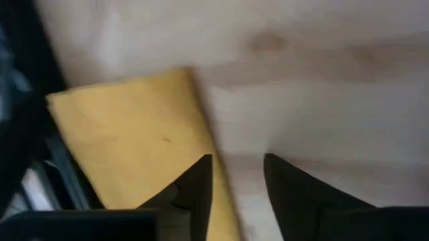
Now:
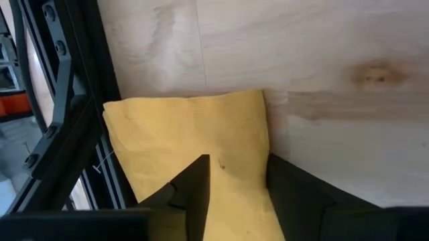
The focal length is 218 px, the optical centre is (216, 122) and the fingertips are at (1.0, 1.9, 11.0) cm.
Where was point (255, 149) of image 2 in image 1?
[195, 125]
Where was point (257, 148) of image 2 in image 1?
[197, 124]
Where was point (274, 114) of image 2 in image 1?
[199, 88]
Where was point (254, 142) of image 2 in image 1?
[194, 119]
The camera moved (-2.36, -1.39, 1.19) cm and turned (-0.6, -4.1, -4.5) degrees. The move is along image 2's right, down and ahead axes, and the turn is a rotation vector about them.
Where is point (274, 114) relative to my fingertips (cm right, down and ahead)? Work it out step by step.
In image 1: (199, 88)
Lens distortion: small
With the camera's turn undone = (199, 88) rotated by (0.6, 4.1, 4.5) degrees = (217, 85)
Disparity in x = 217 - 274 = -57 px
Pixels from centre = 217 - 216 = 1 px
Depth = (focal length * move right - pixels from centre * move ahead) / disparity = (218 * (-2.36) - 1 * 1.19) / (-57) = (-514.48 - 1.19) / (-57) = -515.67 / (-57) = 9.0 cm
Right of the camera = (x - centre x) * depth / focal length = (274 - 216) * 9.0 / 218 = 2.4 cm
Down from the camera = (y - centre y) * depth / focal length = (114 - 122) * 9.0 / 218 = -0.3 cm
Offset = (right, down, depth) - fingertips = (2.4, -0.3, 9.0) - (1.0, 1.9, 11.0) = (1.4, -2.2, -2.0) cm
Between the fingers? no
